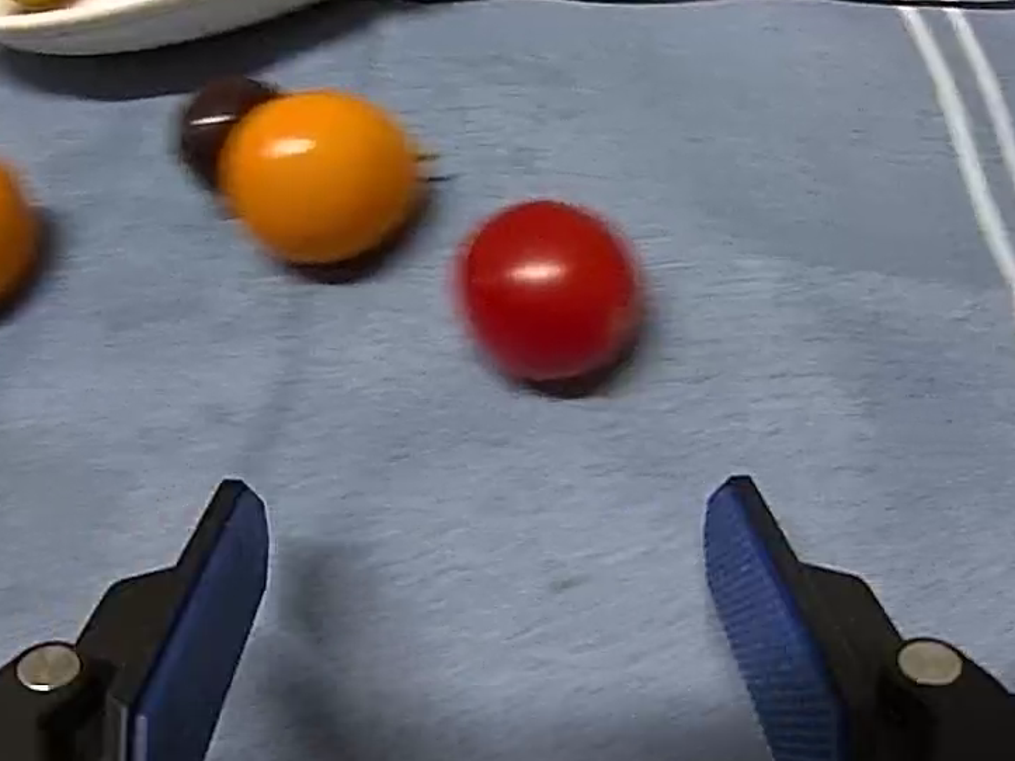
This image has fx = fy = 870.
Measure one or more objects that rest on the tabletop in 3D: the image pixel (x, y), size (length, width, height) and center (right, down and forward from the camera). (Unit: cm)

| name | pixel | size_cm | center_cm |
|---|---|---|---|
| red tomato | [548, 291] | [2.8, 2.6, 2.3] | [0.8, -1.2, 14.7] |

